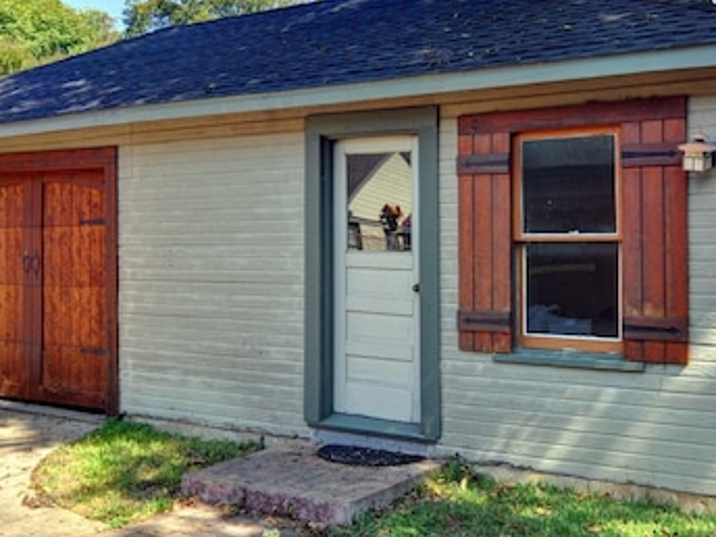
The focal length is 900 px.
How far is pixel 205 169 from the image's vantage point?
688 centimetres

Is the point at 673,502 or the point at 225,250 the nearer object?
the point at 673,502

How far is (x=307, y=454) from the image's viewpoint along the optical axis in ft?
19.6

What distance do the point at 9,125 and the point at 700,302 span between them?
220 inches

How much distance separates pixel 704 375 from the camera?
16.2 feet

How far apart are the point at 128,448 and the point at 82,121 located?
2.55m

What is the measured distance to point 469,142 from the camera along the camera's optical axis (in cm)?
565

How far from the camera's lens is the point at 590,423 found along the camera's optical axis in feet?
17.4

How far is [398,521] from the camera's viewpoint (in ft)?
15.7

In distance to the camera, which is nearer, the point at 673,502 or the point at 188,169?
the point at 673,502

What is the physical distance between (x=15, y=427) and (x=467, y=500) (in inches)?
163

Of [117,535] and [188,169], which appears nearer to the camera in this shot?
[117,535]

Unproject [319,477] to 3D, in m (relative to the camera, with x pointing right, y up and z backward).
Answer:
(-0.23, -1.23, -5.39)

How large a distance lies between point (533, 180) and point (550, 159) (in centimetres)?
16

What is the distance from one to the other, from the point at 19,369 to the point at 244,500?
395 centimetres

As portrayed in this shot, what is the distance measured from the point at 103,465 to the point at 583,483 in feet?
10.3

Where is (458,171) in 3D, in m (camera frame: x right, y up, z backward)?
(0.64, 0.62, -5.70)

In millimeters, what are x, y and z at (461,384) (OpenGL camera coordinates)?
(652, -728, -5754)

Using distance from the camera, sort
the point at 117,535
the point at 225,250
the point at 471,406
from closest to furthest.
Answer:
the point at 117,535
the point at 471,406
the point at 225,250

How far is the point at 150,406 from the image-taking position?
7293 millimetres

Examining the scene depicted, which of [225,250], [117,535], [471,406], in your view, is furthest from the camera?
[225,250]

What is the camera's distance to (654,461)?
510 cm

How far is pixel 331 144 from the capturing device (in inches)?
250
